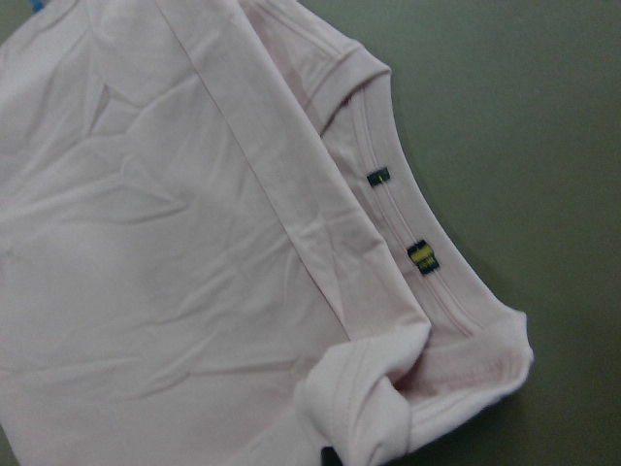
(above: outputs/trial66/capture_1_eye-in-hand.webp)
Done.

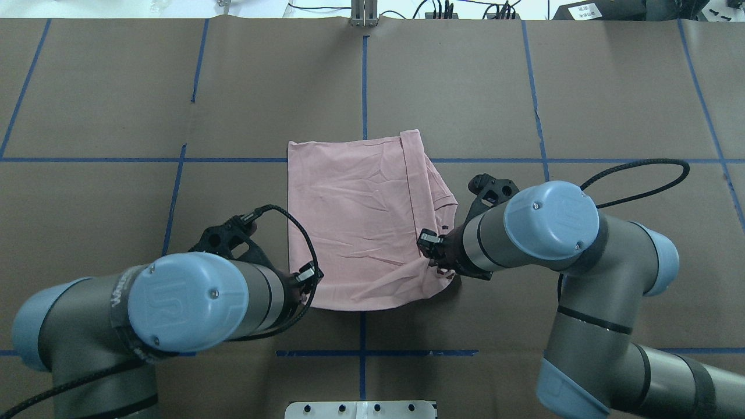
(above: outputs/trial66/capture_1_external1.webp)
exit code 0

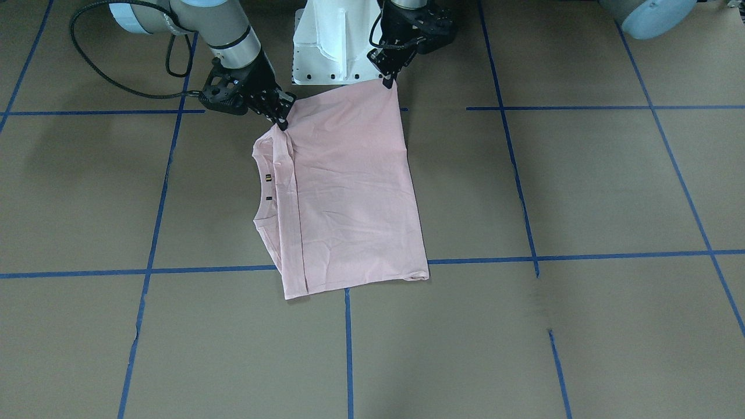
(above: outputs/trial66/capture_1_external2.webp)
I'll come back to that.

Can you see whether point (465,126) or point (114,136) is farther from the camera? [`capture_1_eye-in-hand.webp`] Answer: point (114,136)
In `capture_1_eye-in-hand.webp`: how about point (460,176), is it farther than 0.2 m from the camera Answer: Yes
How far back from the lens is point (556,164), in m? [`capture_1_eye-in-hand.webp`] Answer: 0.233
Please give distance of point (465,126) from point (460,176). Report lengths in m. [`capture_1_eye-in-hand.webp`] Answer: 0.027
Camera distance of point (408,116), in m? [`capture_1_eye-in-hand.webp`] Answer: 0.251
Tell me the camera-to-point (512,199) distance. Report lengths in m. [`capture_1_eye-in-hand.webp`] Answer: 0.238
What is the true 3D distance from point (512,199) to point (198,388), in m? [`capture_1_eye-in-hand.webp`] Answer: 0.218
